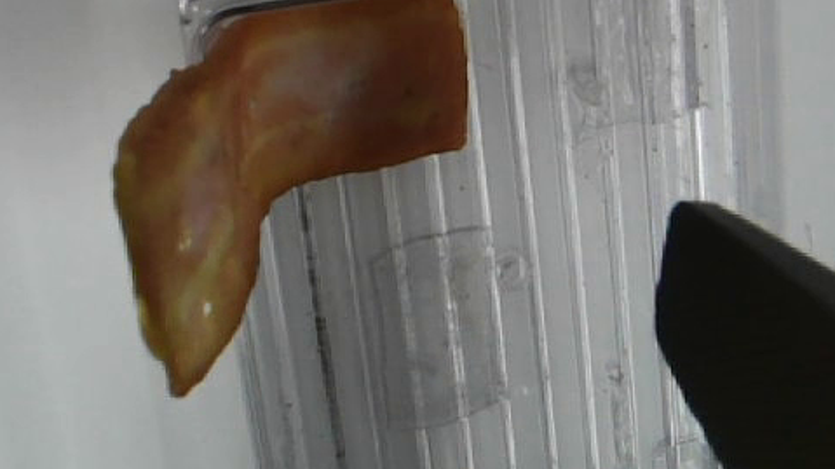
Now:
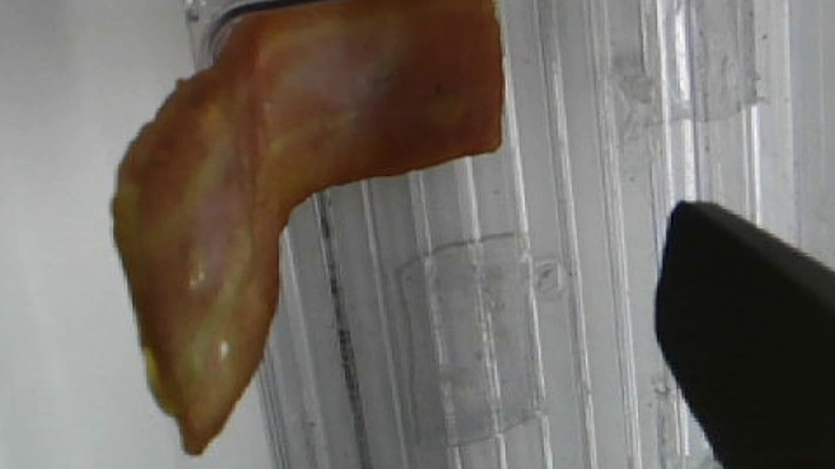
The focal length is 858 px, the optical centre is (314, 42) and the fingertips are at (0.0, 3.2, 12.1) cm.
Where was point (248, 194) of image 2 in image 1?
[232, 177]
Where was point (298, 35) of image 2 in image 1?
[281, 41]
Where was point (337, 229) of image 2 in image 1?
[314, 222]
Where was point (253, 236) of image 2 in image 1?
[236, 215]
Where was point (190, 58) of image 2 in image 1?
[182, 57]
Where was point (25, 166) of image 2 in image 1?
[29, 162]
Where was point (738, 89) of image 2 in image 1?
[682, 94]
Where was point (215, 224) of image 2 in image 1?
[202, 198]
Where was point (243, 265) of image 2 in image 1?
[226, 237]
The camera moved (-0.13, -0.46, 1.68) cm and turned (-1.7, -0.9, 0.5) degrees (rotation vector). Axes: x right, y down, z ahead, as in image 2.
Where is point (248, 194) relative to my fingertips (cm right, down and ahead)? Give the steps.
Match in image 1: (232, 177)
Lens distortion: small
Without the rotation = (232, 177) rotated by (1.7, 0.9, -0.5) degrees = (247, 152)
Parallax in y = 152 − 194 = -42 px
Pixels from centre = 152 − 42 = 110 px
Depth = (focal length × move down − pixels from centre × move ahead) ÷ parallax = (858 × (-0.46) − 110 × 1.68) ÷ (-42) = (-394.68 − 184.8) ÷ (-42) = -579.48 ÷ (-42) = 13.8 cm
Right of the camera = (x − centre x) × depth ÷ focal length = (248 − 314) × 13.8 ÷ 858 = -1.1 cm
Down from the camera = (y − centre y) × depth ÷ focal length = (194 − 42) × 13.8 ÷ 858 = 2.4 cm
From the fingertips = (right, down, depth) − fingertips = (-1.1, 2.4, 13.8) − (0.0, 3.2, 12.1) = (-1.1, -0.8, 1.7) cm
If I closed now, would that point be between the fingertips? no
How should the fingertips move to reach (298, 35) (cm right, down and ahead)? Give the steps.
Match in image 1: (281, 41)
Lens distortion: small
Without the rotation = (281, 41) rotated by (1.7, 0.9, -0.5) degrees = (294, 16)
Parallax in y = 16 − 35 = -19 px
Pixels from centre = 16 − 42 = -26 px
Depth = (focal length × move down − pixels from centre × move ahead) ÷ parallax = (858 × (-0.46) − (-26) × 1.68) ÷ (-19) = (-394.68 − (-43.68)) ÷ (-19) = -351 ÷ (-19) = 18.5 cm
Right of the camera = (x − centre x) × depth ÷ focal length = (298 − 314) × 18.5 ÷ 858 = -0.3 cm
Down from the camera = (y − centre y) × depth ÷ focal length = (35 − 42) × 18.5 ÷ 858 = -0.2 cm
From the fingertips = (right, down, depth) − fingertips = (-0.3, -0.2, 18.5) − (0.0, 3.2, 12.1) = (-0.3, -3.4, 6.4) cm
If I closed now, would that point be between the fingertips? no
